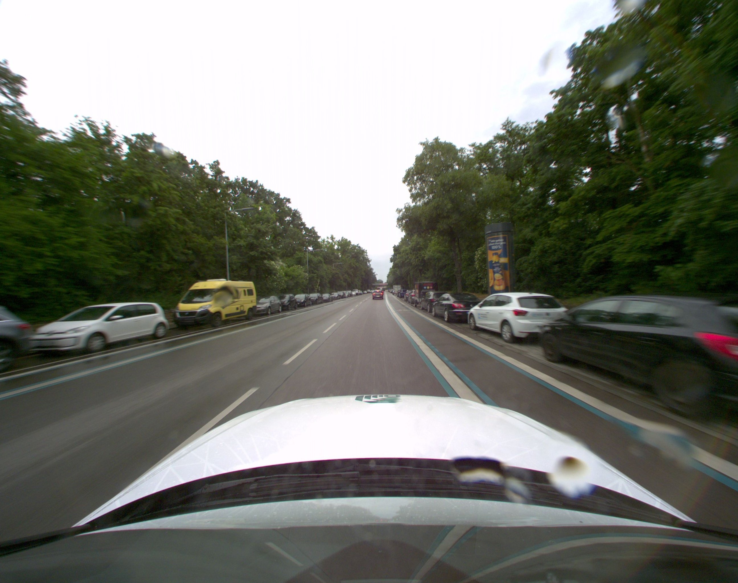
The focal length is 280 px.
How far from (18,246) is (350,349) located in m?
12.4

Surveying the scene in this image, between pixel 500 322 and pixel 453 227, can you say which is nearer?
pixel 500 322

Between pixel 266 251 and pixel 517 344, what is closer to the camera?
pixel 517 344

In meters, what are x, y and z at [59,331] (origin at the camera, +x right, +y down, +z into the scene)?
(-9.21, 1.21, 8.07)

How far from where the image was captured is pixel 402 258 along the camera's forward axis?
4696 centimetres

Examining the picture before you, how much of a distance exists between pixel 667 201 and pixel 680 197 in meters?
5.73

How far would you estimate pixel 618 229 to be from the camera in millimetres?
13118

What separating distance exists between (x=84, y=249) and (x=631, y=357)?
17.6 meters

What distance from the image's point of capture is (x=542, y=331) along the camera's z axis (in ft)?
20.4

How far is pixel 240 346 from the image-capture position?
27.0 feet

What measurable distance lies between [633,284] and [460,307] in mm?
8067

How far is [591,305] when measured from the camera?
494 centimetres

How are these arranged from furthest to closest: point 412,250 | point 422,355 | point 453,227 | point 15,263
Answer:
point 412,250 → point 453,227 → point 15,263 → point 422,355

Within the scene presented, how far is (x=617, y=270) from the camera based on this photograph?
46.2ft

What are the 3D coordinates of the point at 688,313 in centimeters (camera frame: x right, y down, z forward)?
(381, 28, 334)

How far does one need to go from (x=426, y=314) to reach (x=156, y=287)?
1804 centimetres

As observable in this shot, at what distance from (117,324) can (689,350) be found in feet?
44.9

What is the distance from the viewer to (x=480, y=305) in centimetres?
988

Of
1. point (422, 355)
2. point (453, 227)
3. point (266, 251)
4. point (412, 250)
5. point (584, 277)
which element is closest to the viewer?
point (422, 355)

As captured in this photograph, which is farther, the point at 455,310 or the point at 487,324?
the point at 455,310

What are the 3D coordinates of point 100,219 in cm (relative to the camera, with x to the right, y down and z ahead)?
(-1379, -350, 1389)

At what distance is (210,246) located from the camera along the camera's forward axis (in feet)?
64.7

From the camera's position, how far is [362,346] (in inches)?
295
